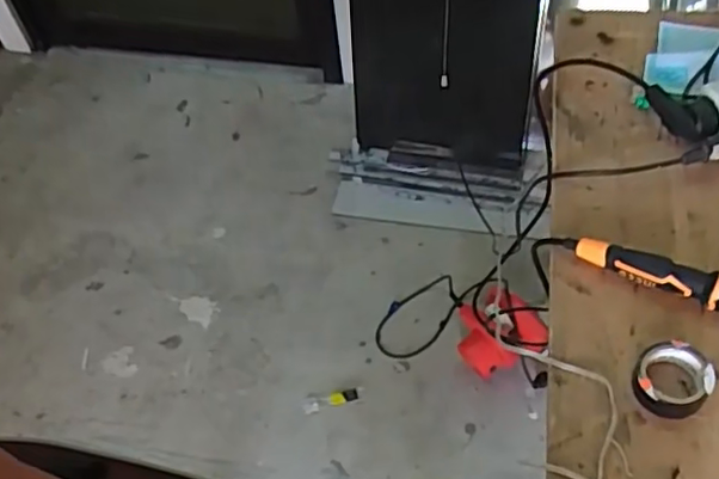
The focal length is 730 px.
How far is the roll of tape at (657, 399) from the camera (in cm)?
52.9
